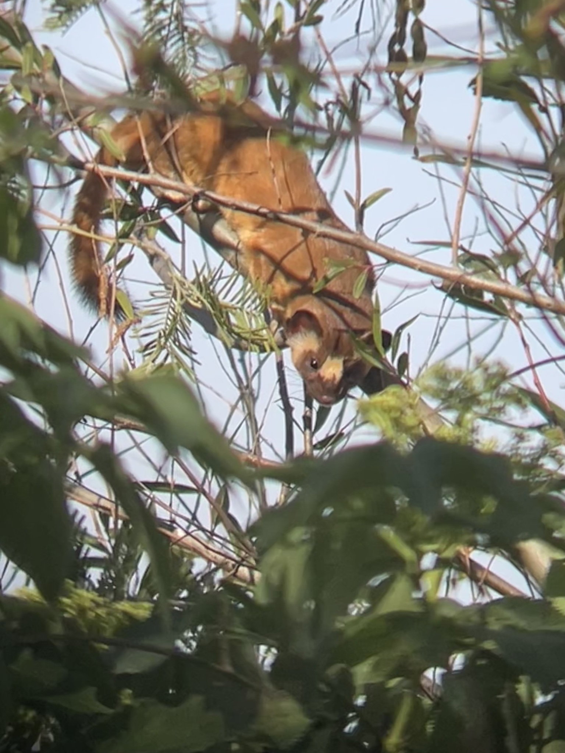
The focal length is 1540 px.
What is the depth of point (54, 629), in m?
0.817
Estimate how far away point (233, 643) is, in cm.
82.1
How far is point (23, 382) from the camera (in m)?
0.766
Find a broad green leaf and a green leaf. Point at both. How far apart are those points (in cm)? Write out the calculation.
Broad green leaf: at (179, 422), depth: about 74.6 cm
Green leaf: at (135, 515), depth: about 76.6 cm
Difference in the image plane: about 5.2 cm
Depth difference = 76.6 - 74.6 = 2.0 cm
Distance = sqrt(difference in the image plane^2 + depth difference^2) = sqrt(5.2^2 + 2.0^2) = 5.6 cm
